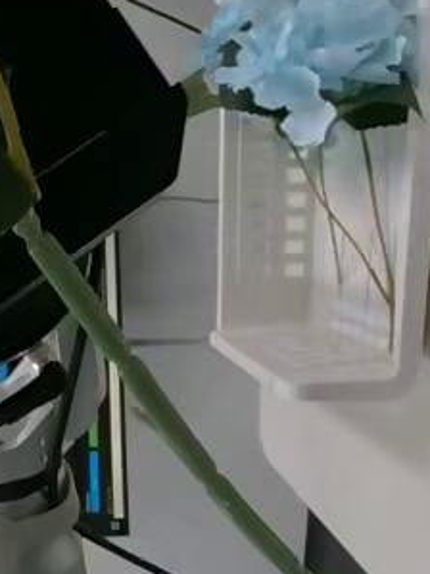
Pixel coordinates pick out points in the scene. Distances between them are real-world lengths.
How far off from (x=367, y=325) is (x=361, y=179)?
13.6cm

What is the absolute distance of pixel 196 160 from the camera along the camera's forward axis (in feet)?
7.64

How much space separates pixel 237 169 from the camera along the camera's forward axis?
0.81m

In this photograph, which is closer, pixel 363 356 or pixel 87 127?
pixel 87 127

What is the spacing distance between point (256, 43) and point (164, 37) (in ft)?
5.94

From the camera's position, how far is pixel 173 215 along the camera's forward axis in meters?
2.33

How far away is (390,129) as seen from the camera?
0.68 m

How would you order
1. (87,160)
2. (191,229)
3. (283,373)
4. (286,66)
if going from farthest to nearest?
(191,229) → (283,373) → (286,66) → (87,160)

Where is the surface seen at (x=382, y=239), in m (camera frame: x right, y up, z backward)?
(0.148, 0.041, -0.689)

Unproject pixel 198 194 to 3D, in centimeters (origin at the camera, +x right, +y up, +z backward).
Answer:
(-5.3, 27.5, -234.6)

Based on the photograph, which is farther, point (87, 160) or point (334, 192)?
point (334, 192)

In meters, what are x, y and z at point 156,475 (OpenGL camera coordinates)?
(-0.195, -0.629, -2.466)

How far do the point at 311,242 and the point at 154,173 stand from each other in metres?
0.66

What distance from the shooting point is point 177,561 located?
2540 millimetres

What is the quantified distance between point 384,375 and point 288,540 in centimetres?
220.7

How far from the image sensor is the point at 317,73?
1.783ft

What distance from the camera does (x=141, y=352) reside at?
2.38 m

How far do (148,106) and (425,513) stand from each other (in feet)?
1.78

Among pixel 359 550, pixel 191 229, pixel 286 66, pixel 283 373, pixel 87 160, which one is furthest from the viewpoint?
pixel 191 229

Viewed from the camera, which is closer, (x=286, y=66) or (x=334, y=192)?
(x=286, y=66)

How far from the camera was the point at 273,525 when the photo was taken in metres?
2.65

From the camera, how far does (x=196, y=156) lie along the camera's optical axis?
2328 mm

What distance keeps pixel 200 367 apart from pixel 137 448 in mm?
337
